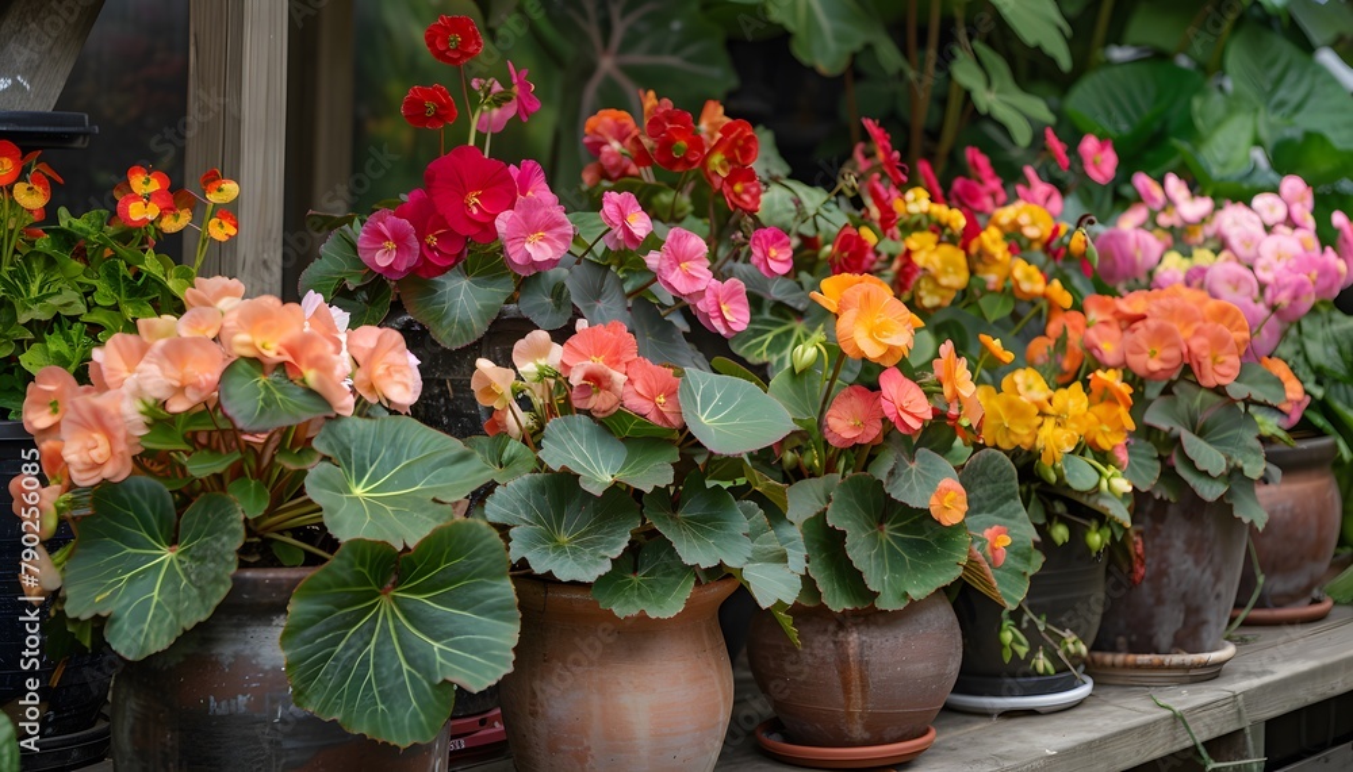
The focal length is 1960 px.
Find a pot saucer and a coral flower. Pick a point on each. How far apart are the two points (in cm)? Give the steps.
Pot saucer: pixel (1157, 667), depth ≈ 213.9 cm
Coral flower: pixel (98, 440), depth ≈ 146.7 cm
Difference in the image plane ≈ 99.4 cm
Depth difference = 213.9 - 146.7 = 67.2 cm
Distance = sqrt(difference in the image plane^2 + depth difference^2) = sqrt(99.4^2 + 67.2^2) = 120.0 cm
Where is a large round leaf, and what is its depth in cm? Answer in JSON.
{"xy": [401, 632], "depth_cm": 145.7}
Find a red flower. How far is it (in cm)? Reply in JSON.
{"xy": [470, 191], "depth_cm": 173.9}
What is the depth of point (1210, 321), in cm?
212.1
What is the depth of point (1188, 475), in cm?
208.2
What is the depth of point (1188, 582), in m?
2.139
